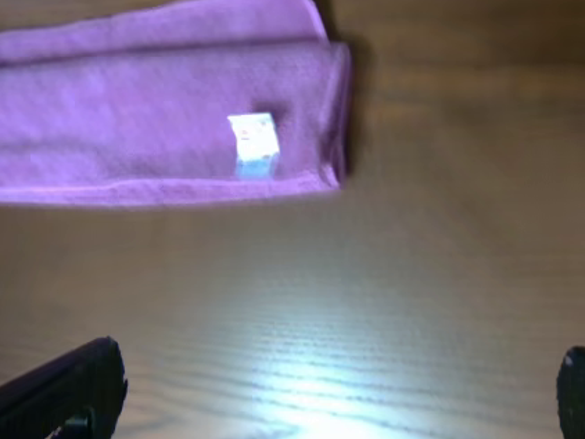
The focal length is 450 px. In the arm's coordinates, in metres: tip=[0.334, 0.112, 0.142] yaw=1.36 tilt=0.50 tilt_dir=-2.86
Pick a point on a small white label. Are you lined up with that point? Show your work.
Small white label: at (252, 126)
Spot straight below the gripper: (409, 282)
Offset right in the picture ≈ -0.076 m
Offset up in the picture ≈ 0.081 m
Picture right, in the arm's axes = (cos(yaw), sin(yaw)) = (cos(1.36), sin(1.36)) = (0.209, 0.978)
Picture up, in the arm's axes = (-sin(yaw), cos(yaw)) = (-0.978, 0.209)
Move = offset right × picture right + offset up × picture up = -0.076 × (0.209, 0.978) + 0.081 × (-0.978, 0.209) = (-0.095, -0.057) m
Goal = tip + move = (0.334, 0.112) + (-0.095, -0.057) = (0.239, 0.055) m
Distance to move = √((-0.095)² + (-0.057)²) = 0.111 m
Lined up (within 0.02 m)? 0.111 ≥ 0.02, so no
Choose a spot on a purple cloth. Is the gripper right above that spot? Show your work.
Purple cloth: at (68, 115)
Spot straight below the gripper: (409, 282)
Offset right in the picture ≈ -0.203 m
Offset up in the picture ≈ 0.096 m
Picture right, in the arm's axes = (cos(yaw), sin(yaw)) = (cos(1.36), sin(1.36)) = (0.209, 0.978)
Picture up, in the arm's axes = (-sin(yaw), cos(yaw)) = (-0.978, 0.209)
Move = offset right × picture right + offset up × picture up = -0.203 × (0.209, 0.978) + 0.096 × (-0.978, 0.209) = (-0.136, -0.178) m
Goal = tip + move = (0.334, 0.112) + (-0.136, -0.178) = (0.198, -0.066) m
Distance to move = √((-0.136)² + (-0.178)²) = 0.224 m
Lined up (within 0.02 m)? 0.224 ≥ 0.02, so no
